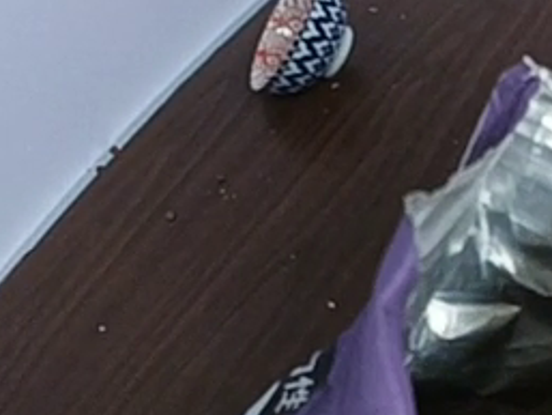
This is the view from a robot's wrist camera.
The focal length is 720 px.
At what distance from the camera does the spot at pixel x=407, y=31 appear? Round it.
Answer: 64 centimetres.
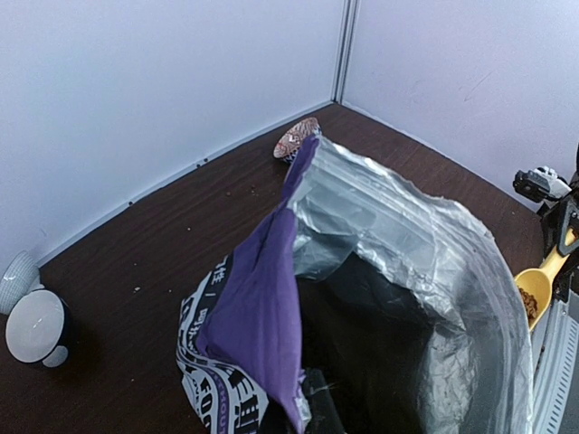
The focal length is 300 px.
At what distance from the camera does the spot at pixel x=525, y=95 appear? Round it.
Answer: 54 centimetres.
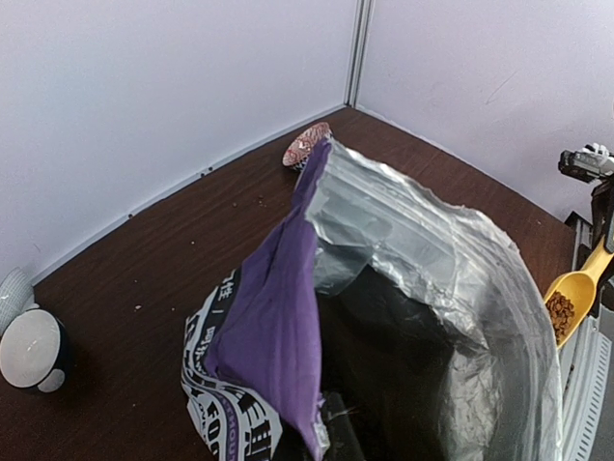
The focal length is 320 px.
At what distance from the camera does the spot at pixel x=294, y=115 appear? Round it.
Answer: 79 centimetres.
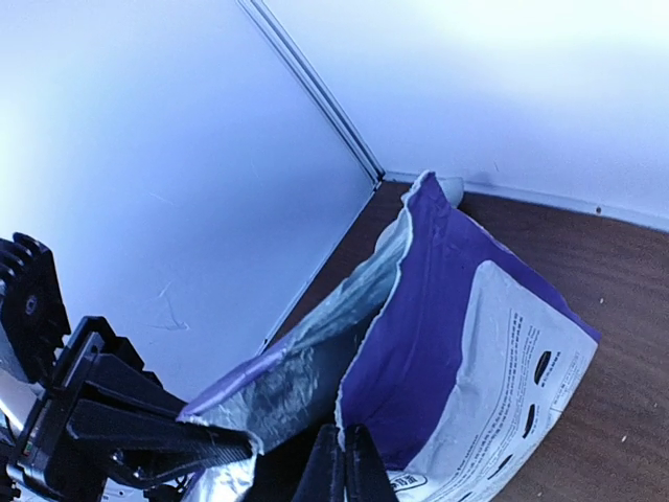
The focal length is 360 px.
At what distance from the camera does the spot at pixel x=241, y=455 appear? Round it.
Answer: 13 centimetres.
